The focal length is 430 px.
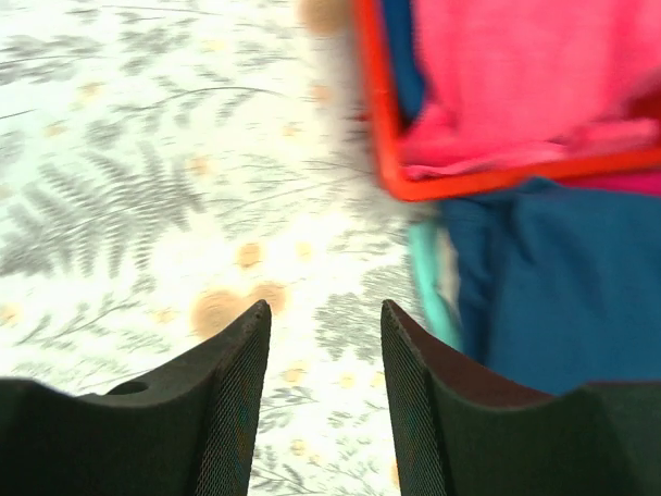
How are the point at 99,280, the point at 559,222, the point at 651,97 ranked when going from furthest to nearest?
the point at 651,97 > the point at 99,280 > the point at 559,222

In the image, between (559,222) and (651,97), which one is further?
(651,97)

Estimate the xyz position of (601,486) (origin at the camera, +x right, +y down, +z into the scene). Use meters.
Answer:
(0.022, 0.019, 0.034)

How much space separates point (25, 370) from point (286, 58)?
0.32 metres

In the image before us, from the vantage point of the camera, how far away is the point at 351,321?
365 millimetres

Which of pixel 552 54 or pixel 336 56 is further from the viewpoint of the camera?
pixel 336 56

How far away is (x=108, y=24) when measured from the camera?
0.32 m

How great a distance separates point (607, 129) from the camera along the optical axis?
1.157ft

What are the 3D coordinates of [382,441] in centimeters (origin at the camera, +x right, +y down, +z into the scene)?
(4.5, 17.0, 37.2)

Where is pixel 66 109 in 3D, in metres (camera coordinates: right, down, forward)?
(-0.198, -0.104, 0.318)

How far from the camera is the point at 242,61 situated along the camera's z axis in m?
0.34

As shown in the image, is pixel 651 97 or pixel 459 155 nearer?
pixel 459 155

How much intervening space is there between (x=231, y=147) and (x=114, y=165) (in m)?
0.09

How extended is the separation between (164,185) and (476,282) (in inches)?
9.86

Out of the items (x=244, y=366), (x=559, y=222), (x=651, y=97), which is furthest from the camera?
(x=651, y=97)

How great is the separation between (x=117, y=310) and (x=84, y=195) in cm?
9.1

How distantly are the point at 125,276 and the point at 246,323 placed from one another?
0.25 m

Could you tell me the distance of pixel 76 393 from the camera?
12.66 inches

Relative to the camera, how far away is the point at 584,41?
0.31 m

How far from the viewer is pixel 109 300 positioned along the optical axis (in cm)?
32.6

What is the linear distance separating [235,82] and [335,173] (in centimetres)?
10.8

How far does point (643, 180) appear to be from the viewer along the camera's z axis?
358mm

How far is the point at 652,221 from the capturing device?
1.025 ft
